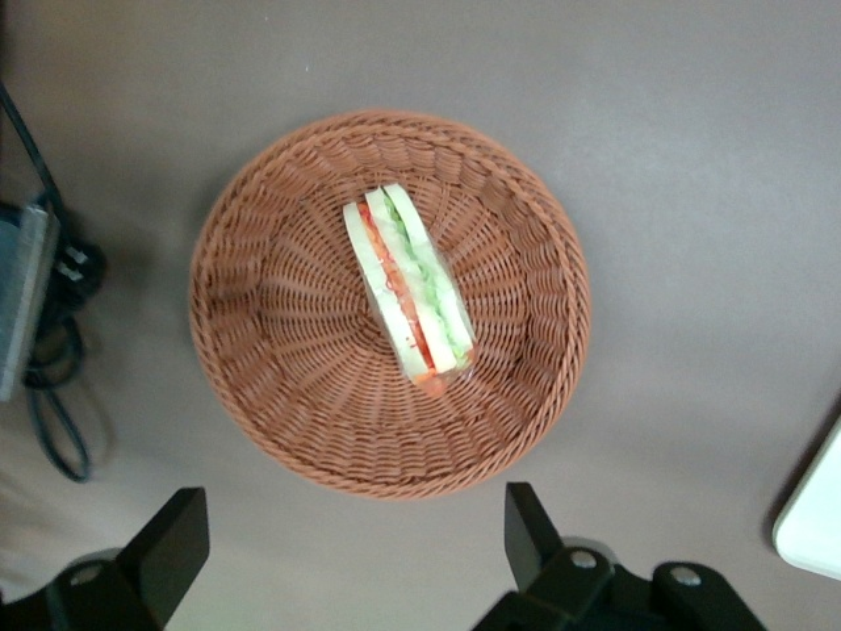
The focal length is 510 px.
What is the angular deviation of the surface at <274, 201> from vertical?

approx. 29°

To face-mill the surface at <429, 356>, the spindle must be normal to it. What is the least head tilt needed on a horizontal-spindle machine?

approx. 68°

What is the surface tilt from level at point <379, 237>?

approx. 47°

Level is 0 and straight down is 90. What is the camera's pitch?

approx. 74°

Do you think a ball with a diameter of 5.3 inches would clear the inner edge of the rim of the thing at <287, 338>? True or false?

true

